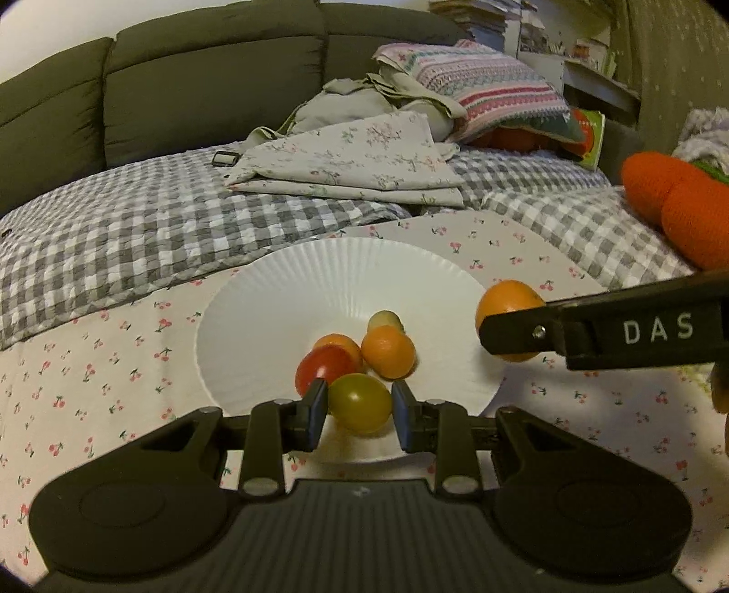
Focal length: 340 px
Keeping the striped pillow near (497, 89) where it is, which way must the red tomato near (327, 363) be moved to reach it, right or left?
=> right
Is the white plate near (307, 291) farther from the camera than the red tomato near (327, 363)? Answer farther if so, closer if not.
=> farther
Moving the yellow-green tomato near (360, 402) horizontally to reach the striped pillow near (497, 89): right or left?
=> right
